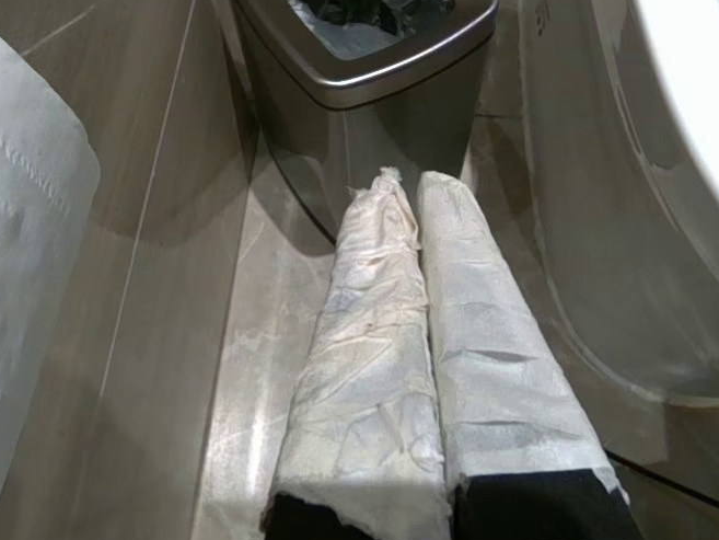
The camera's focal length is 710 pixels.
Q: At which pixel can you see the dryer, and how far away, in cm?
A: No dryer in view, so I can't say.
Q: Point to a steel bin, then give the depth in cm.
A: (355,1), 65 cm
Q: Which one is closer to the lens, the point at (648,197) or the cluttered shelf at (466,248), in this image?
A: I don't see the cluttered shelf anywhere in the frame.
